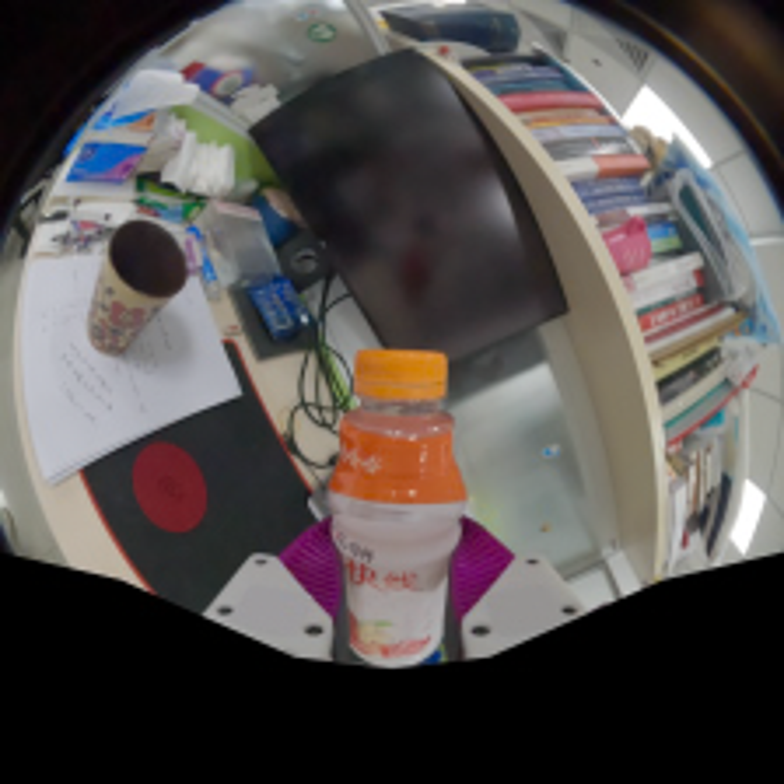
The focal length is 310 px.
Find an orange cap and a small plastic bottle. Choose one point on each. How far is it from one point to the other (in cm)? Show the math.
Orange cap: at (404, 372), depth ≈ 10.3 cm
Small plastic bottle: at (400, 509), depth ≈ 9.5 cm
Difference in the image plane ≈ 4.5 cm
Depth difference = 10.3 - 9.5 = 0.8 cm
Distance = √(difference in the image plane² + depth difference²) = √(4.5² + 0.8²) = 4.6 cm
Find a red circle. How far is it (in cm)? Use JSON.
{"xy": [197, 488], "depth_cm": 24.6}
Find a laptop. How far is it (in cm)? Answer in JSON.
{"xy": [414, 204], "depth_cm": 38.9}
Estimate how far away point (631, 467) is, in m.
0.392
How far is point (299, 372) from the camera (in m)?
0.526
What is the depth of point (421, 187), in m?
0.374
